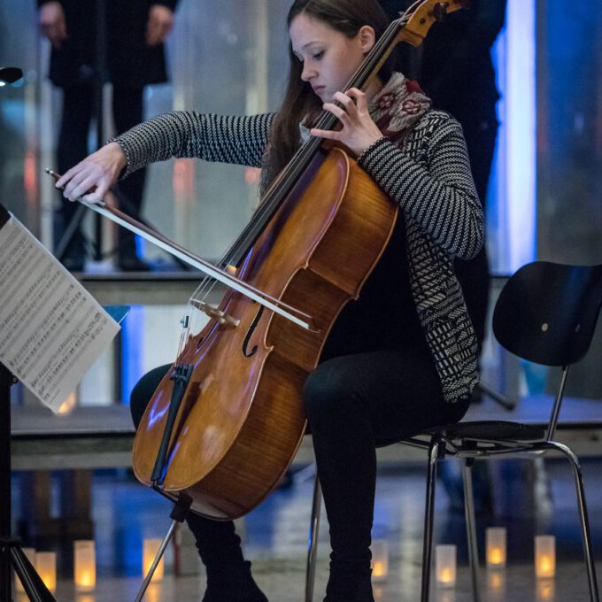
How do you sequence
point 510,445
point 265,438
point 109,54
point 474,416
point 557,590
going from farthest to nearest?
point 109,54 → point 474,416 → point 557,590 → point 510,445 → point 265,438

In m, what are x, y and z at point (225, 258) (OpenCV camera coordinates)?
(-0.11, -0.07, 3.23)

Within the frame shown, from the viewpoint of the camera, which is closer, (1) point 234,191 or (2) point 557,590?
(2) point 557,590

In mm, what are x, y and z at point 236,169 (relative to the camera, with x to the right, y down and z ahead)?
(-309, -634, 10273)

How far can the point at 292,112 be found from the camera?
352 centimetres

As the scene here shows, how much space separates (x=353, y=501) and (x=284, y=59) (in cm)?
757

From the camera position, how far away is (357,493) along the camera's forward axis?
2.93 m

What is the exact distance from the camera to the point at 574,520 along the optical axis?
5992 mm

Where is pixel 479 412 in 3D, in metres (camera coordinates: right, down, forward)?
(0.46, 0.29, 5.52)

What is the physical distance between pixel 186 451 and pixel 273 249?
0.37m

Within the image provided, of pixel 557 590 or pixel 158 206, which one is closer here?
pixel 557 590

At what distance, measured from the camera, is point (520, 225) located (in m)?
8.56

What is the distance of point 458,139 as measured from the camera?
10.7 ft

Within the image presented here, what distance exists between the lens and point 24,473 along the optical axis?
7.44 metres

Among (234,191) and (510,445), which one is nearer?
(510,445)

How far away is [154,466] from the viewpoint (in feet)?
9.67

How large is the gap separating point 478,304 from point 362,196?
1400mm

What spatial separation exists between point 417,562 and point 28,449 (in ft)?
3.11

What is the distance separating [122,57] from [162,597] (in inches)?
178

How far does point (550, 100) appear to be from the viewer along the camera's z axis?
8.53m

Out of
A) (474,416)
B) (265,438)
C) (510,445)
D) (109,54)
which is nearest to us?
(265,438)

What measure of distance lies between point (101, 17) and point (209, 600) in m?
6.49

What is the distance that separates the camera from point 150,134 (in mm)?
3584
